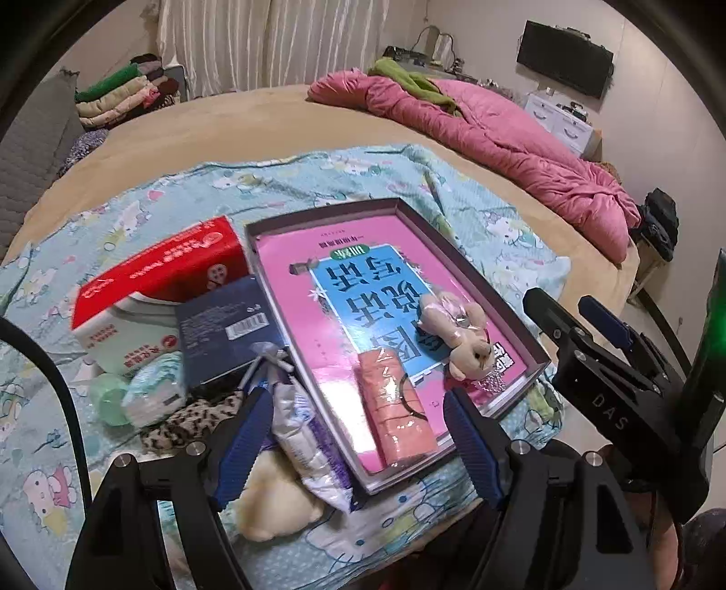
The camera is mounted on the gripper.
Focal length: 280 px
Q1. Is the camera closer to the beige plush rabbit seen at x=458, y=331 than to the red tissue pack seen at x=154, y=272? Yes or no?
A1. no

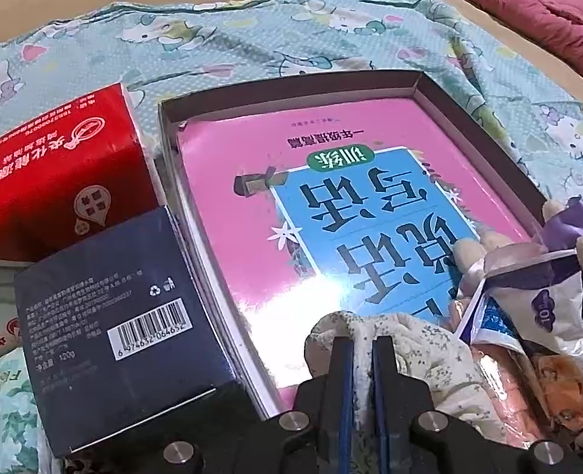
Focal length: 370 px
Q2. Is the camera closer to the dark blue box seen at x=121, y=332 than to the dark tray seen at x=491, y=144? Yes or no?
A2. yes

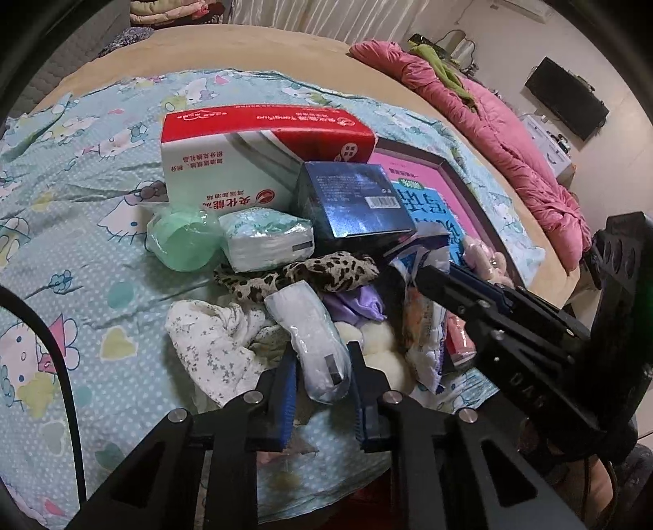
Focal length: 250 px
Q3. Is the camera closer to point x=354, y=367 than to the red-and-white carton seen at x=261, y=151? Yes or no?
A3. yes

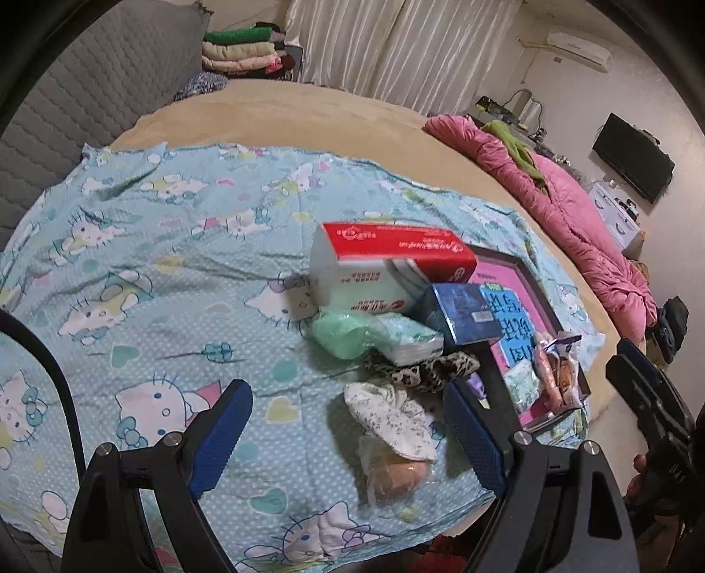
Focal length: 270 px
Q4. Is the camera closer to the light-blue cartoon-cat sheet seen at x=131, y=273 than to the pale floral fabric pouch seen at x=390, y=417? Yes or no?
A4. no

